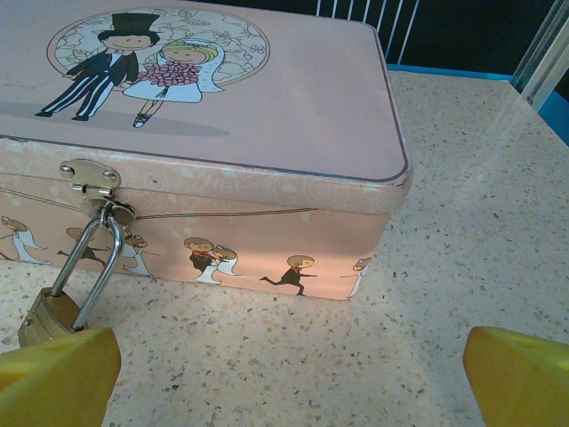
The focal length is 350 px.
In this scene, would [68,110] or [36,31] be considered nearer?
[68,110]

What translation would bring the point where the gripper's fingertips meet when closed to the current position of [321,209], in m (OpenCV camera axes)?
(0.013, -0.038, 0.043)

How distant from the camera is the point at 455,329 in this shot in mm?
183

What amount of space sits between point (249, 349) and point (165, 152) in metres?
0.099

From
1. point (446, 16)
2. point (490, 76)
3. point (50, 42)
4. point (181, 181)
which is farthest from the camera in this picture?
point (490, 76)

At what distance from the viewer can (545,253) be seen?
0.225 meters

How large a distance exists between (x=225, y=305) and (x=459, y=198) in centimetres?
18.5

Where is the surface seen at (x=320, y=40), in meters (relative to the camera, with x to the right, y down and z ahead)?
(0.021, -0.109, 0.214)

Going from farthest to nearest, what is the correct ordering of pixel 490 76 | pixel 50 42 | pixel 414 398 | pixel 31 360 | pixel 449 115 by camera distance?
pixel 490 76 → pixel 449 115 → pixel 50 42 → pixel 414 398 → pixel 31 360

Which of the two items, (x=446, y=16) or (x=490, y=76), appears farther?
(x=490, y=76)

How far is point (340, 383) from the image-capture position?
0.160 meters

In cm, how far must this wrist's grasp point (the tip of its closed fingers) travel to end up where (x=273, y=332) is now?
8.5

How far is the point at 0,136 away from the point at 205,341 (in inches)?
4.68

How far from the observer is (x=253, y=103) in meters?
0.158

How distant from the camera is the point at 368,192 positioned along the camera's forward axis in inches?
5.04

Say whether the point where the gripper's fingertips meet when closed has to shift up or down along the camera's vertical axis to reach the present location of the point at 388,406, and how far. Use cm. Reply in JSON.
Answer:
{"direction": "down", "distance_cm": 5.0}

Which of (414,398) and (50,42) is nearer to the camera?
(414,398)

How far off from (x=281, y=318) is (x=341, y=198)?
3.14 inches

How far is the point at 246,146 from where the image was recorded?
13.5 centimetres

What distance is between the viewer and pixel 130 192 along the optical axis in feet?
0.450

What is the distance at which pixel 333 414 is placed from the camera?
0.151 metres

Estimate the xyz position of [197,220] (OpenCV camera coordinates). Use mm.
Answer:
(-37, 1, 147)

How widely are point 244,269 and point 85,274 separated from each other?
0.089 metres

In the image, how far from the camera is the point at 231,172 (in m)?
0.127

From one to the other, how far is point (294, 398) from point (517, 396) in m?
0.101

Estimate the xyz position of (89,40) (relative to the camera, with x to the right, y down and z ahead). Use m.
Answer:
(-0.107, -0.096, 0.188)

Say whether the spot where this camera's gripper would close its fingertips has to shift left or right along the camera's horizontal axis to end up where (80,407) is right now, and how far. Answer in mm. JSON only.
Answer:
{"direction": "left", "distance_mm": 48}
